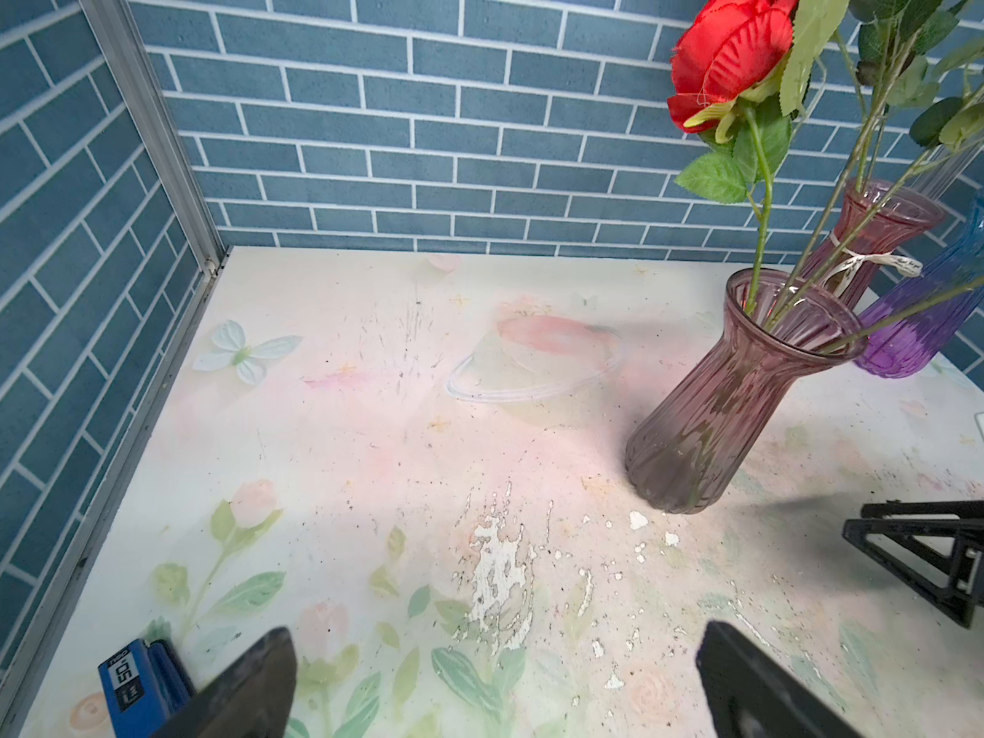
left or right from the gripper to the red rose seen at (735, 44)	right
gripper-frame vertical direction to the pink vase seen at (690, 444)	down
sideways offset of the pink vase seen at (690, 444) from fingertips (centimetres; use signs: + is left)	-18
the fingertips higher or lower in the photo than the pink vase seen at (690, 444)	lower
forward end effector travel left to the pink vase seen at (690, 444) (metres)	0.26
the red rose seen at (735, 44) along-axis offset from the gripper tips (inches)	10
